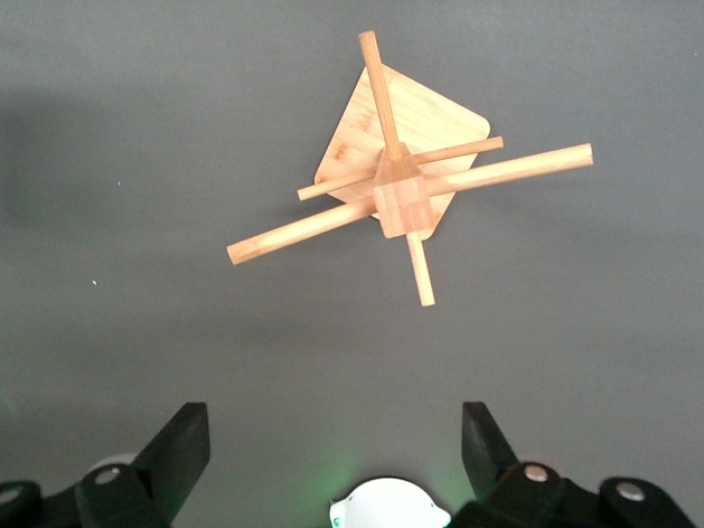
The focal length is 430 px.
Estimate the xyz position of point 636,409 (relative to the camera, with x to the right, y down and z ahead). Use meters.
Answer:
(0.397, 0.204, 0.596)

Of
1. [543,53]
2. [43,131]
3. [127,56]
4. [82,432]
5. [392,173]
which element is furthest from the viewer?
[82,432]

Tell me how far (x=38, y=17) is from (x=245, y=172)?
0.300 m

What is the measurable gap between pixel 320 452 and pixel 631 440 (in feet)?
1.484

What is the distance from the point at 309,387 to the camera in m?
0.629

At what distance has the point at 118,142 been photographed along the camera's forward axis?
21.68 inches

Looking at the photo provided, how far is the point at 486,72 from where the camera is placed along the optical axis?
490 mm

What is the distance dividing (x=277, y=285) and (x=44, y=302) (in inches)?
13.73

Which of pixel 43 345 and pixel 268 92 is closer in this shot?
pixel 268 92

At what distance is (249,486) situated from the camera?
2.262ft

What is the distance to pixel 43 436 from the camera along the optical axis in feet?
2.284

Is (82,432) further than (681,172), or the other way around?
(82,432)

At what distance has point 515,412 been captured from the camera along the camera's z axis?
61.2 centimetres

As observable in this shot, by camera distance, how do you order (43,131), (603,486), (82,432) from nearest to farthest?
(603,486) < (43,131) < (82,432)

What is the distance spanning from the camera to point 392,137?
0.975 feet

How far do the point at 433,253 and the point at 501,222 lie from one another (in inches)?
3.65

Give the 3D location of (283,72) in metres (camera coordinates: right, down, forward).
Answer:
(-0.080, -0.226, 0.509)

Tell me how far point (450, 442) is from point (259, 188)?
453 mm

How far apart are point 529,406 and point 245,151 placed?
51.9 centimetres

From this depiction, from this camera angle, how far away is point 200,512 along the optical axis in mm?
714

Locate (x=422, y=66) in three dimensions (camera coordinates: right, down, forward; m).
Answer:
(0.081, -0.227, 0.494)

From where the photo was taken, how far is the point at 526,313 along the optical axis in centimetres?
56.9

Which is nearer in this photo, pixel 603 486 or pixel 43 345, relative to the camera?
pixel 603 486
